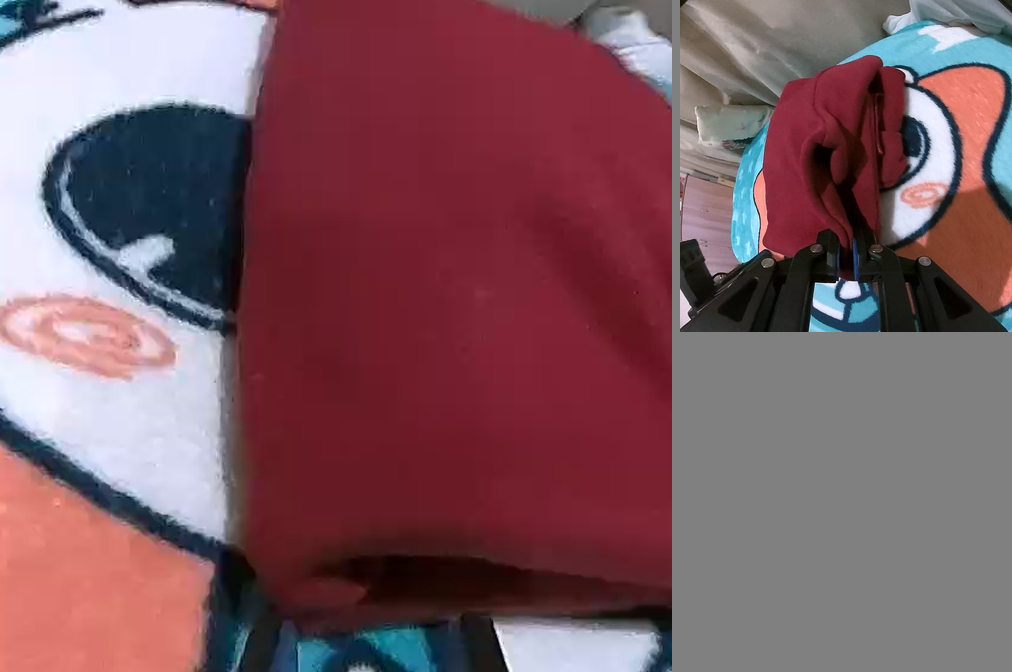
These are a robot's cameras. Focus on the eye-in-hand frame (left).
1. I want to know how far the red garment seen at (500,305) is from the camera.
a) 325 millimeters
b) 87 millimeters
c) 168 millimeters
c
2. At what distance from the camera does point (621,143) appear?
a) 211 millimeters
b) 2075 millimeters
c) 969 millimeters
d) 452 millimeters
a
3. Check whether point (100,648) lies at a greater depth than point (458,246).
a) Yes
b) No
b
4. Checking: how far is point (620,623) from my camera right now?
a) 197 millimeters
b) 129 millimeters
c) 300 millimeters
a
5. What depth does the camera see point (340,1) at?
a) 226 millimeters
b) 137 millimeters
a
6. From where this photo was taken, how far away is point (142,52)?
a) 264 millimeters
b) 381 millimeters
a
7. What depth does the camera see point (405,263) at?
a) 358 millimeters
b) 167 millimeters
b
